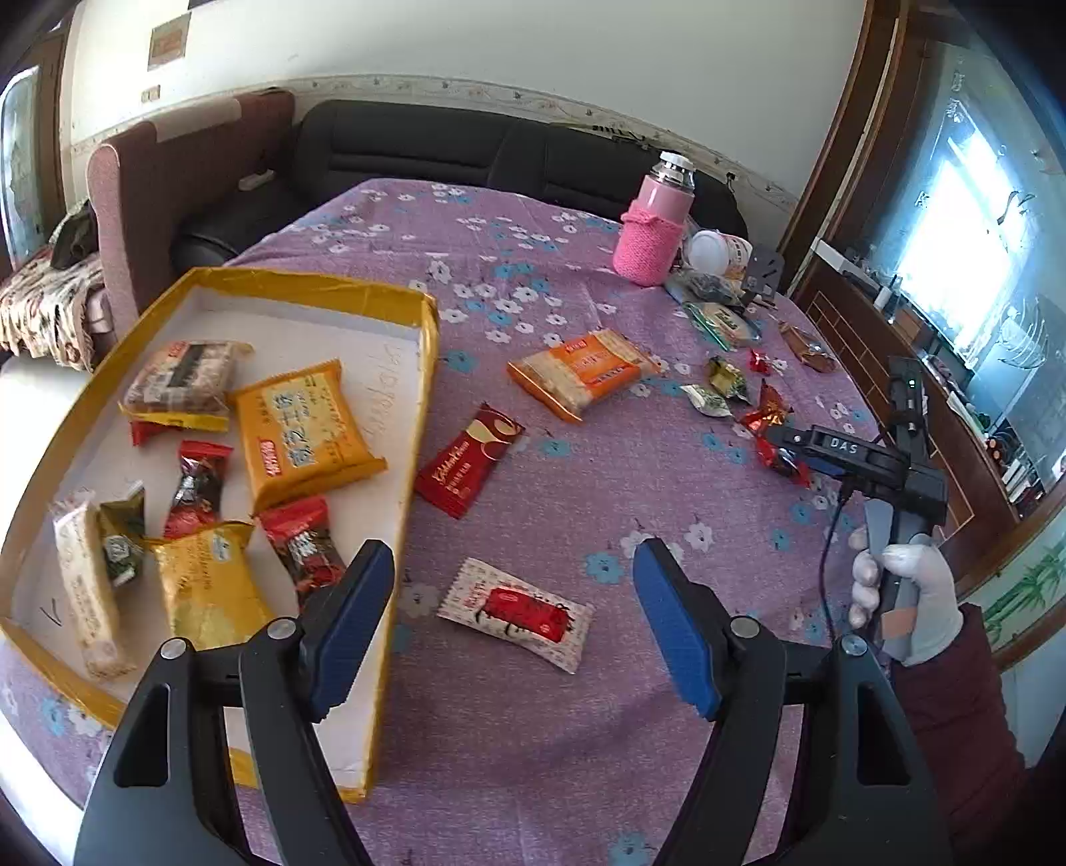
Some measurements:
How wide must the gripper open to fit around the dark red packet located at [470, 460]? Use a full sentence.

Measured across, the dark red packet located at [470, 460] comes to 3.1 cm.

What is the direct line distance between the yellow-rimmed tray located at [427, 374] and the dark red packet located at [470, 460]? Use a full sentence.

The dark red packet located at [470, 460] lies at a distance from the yellow-rimmed tray located at [427, 374] of about 5.8 cm.

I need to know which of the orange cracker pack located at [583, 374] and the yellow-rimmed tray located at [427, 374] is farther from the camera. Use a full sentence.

In terms of distance to the camera, between the orange cracker pack located at [583, 374] and the yellow-rimmed tray located at [427, 374] the larger belongs to the orange cracker pack.

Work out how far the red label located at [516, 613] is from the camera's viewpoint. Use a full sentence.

The camera sees the red label located at [516, 613] at a depth of 18.5 cm.

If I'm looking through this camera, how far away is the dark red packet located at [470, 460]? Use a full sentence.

From where the picture was taken, the dark red packet located at [470, 460] is about 24.6 cm away.

